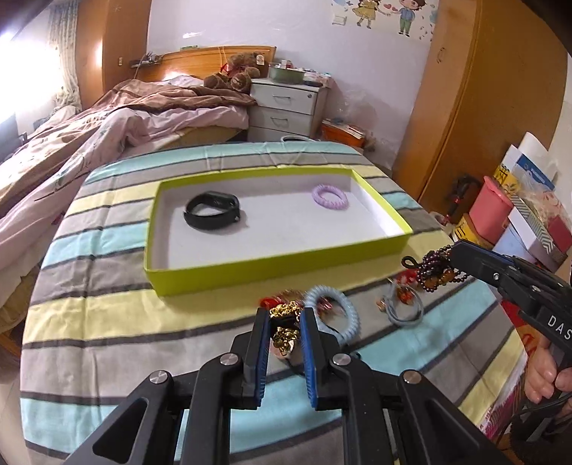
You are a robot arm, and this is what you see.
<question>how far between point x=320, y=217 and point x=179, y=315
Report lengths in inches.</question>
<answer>about 7.8 in</answer>
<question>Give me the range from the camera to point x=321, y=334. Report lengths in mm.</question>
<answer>about 94 mm</answer>
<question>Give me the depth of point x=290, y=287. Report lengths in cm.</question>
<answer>about 20.7 cm</answer>
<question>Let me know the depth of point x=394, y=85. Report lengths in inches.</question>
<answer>about 50.1 in</answer>
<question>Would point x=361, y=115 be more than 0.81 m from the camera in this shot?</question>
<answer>yes</answer>
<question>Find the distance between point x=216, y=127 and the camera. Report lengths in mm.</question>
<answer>about 1065 mm</answer>
